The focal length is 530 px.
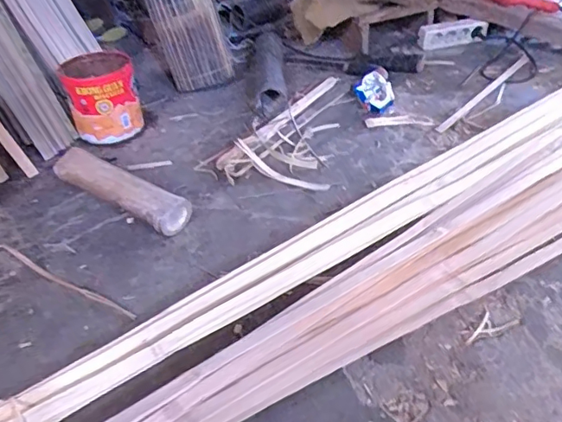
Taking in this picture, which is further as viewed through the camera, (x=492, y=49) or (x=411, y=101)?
(x=492, y=49)

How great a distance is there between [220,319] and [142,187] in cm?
35.5

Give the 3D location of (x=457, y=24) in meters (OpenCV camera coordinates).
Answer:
(0.498, -0.524, 1.506)

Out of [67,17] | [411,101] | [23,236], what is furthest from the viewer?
[67,17]

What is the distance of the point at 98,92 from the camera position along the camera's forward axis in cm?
117.6

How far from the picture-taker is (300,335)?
724 millimetres

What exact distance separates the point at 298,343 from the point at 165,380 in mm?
183

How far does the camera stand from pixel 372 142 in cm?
115.7

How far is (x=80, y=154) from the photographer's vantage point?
3.568 feet

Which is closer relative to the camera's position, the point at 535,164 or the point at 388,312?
the point at 388,312

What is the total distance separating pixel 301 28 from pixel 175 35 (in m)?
0.409

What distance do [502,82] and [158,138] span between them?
844 mm

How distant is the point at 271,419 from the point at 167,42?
1005 millimetres

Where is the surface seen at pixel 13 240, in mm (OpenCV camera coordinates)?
(-484, 54, 960)

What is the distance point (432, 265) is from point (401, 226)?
0.096m

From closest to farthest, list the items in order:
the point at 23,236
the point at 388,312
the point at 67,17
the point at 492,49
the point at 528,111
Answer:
the point at 388,312
the point at 23,236
the point at 528,111
the point at 492,49
the point at 67,17

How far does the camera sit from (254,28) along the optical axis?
1720 mm

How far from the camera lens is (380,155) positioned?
1.121 metres

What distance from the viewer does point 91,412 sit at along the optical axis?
662 millimetres

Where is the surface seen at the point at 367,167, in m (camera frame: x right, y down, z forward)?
(0.179, -0.090, 1.094)

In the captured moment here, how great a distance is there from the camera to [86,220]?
0.997 metres

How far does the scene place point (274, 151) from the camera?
1.126 metres

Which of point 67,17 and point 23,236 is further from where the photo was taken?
point 67,17
